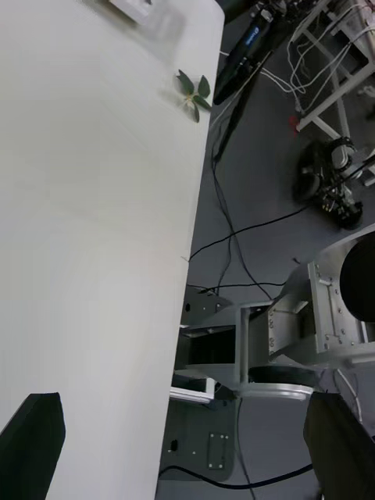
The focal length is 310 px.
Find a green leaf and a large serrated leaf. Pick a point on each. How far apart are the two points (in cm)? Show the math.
Green leaf: at (187, 83), depth ≈ 63.0 cm
Large serrated leaf: at (198, 99), depth ≈ 63.9 cm
Difference in the image plane ≈ 3.8 cm
Depth difference = 63.9 − 63.0 = 0.9 cm
Straight-line distance = √(difference in the image plane² + depth difference²) = √(3.8² + 0.9²) = 3.9 cm
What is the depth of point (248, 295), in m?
1.569
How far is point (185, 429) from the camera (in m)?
0.905
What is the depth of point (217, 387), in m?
1.018
